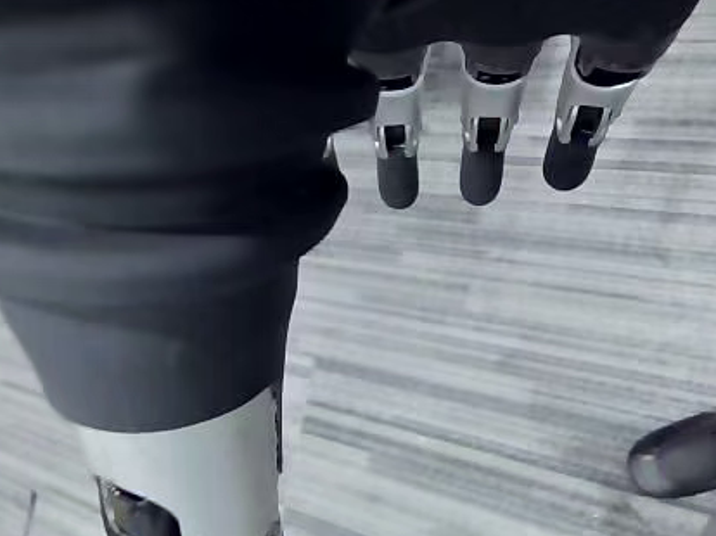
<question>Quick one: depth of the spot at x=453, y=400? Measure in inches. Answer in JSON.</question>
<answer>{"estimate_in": 23.0}</answer>
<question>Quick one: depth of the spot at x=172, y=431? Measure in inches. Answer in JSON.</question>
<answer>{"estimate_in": 2.6}</answer>
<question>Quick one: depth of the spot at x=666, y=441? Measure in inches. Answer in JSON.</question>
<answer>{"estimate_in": 18.2}</answer>
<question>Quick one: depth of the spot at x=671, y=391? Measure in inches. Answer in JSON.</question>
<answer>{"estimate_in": 19.4}</answer>
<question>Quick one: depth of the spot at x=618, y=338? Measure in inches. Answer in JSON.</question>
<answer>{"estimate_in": 20.6}</answer>
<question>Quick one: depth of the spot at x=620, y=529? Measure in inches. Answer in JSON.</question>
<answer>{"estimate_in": 19.0}</answer>
